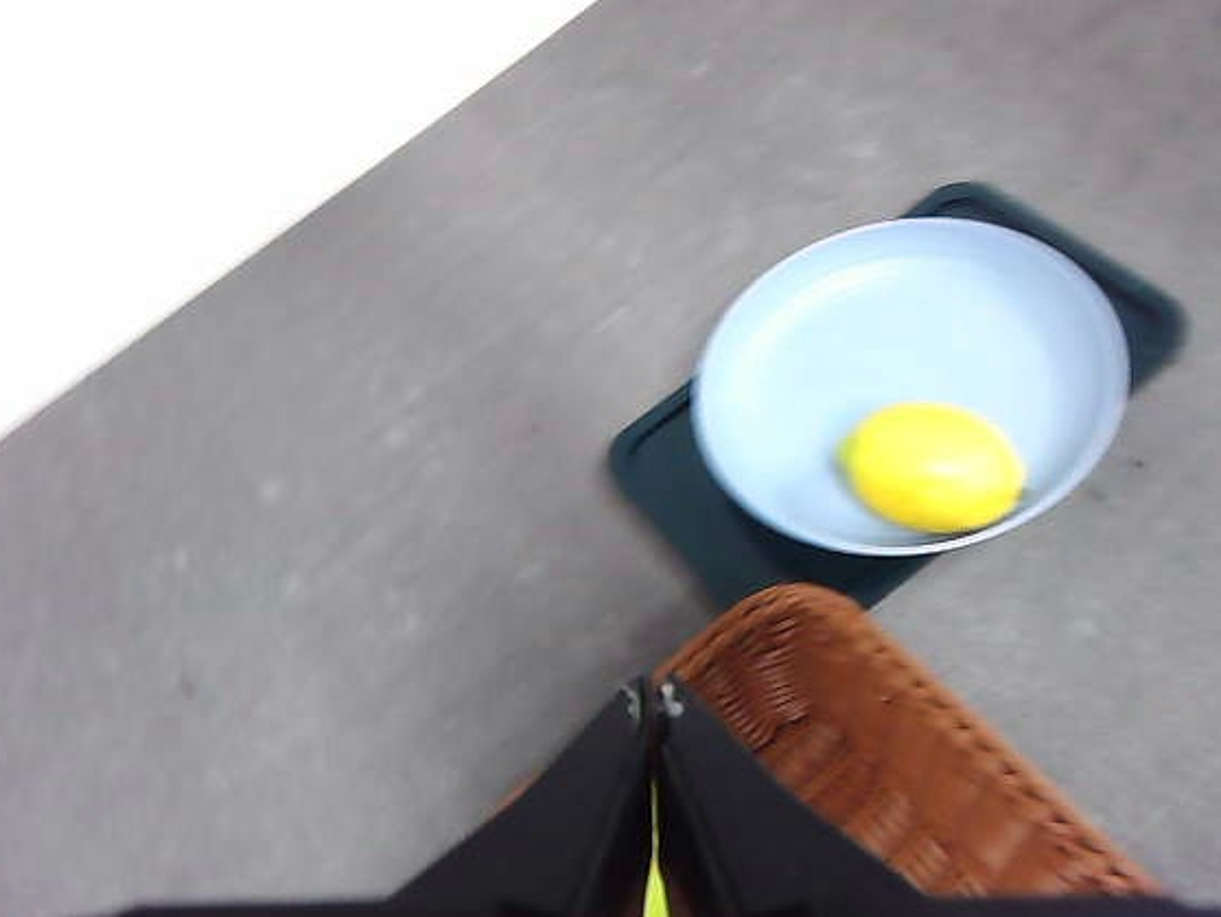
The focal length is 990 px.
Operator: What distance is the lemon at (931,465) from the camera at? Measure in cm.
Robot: 43.2 centimeters
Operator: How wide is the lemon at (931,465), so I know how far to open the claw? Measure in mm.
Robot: 77 millimeters
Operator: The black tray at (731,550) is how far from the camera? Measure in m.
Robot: 0.504 meters
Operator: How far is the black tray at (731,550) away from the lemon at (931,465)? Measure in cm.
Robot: 11.5 centimeters
